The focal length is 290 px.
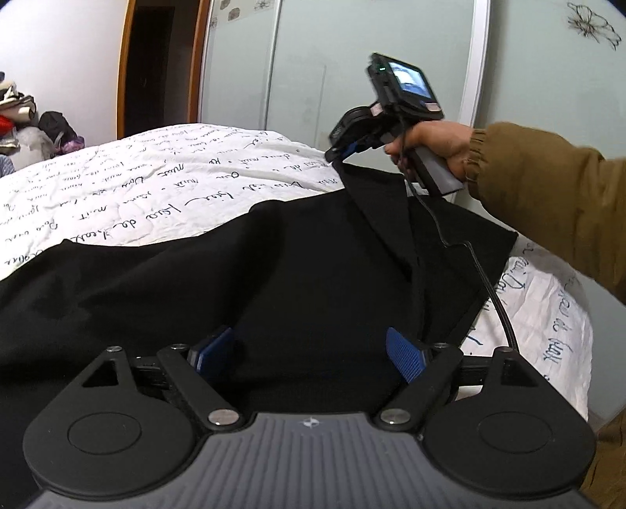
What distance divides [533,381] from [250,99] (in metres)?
1.304

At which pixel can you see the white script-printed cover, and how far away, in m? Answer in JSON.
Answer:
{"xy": [164, 188], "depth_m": 0.324}

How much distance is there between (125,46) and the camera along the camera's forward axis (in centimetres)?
168.0

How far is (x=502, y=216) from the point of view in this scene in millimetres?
245

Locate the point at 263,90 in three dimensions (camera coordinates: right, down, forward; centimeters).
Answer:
(-18.7, -67.9, 101.5)

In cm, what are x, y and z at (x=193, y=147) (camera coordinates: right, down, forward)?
(-23.4, -22.9, 52.4)

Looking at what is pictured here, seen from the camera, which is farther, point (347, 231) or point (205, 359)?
point (347, 231)

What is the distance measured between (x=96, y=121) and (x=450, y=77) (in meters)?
2.777

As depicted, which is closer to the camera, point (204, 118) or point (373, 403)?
point (373, 403)

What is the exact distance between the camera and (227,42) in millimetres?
1129

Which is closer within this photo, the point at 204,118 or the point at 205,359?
the point at 205,359

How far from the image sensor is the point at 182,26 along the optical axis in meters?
2.522

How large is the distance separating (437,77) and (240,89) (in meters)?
0.922

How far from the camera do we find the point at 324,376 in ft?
0.458

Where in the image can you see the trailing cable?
(482, 275)

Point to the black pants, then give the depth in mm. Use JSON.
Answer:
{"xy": [297, 274], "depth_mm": 200}

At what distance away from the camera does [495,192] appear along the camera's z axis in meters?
0.233

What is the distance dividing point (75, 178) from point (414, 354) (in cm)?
52.2

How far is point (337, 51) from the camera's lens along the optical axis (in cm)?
71.0

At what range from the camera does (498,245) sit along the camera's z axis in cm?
28.3
